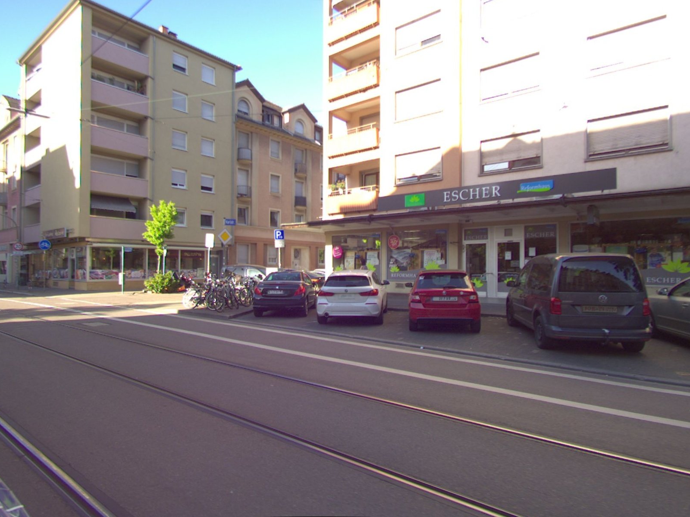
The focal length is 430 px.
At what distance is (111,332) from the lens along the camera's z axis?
393 inches

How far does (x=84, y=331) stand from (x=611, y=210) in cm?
1604

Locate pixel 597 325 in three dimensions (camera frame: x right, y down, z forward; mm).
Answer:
(4379, 1127, 7749)

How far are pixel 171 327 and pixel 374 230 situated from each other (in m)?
11.1

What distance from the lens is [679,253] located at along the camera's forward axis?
45.1 ft

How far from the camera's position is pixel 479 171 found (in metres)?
17.3

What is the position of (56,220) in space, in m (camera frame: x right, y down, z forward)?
(-19.36, -2.49, 27.82)

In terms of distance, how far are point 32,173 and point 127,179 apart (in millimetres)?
11746

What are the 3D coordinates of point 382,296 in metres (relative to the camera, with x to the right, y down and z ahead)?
(0.98, 0.97, 11.42)

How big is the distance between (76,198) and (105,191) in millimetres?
1714

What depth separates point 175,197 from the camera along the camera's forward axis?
30465 mm

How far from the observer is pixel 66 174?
26.8 m

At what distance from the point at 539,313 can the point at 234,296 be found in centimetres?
1032

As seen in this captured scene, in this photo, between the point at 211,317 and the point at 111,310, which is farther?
the point at 111,310

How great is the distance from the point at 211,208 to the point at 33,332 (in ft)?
78.3

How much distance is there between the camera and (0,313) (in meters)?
14.0

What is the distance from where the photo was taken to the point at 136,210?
1175 inches

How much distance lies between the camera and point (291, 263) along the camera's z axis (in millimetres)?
41235

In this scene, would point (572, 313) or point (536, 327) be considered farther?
point (536, 327)

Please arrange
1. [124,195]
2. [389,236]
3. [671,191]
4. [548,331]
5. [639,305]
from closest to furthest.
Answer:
[639,305], [548,331], [671,191], [389,236], [124,195]

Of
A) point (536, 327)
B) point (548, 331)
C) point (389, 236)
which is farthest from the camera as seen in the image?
point (389, 236)

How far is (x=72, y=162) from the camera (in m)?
26.1
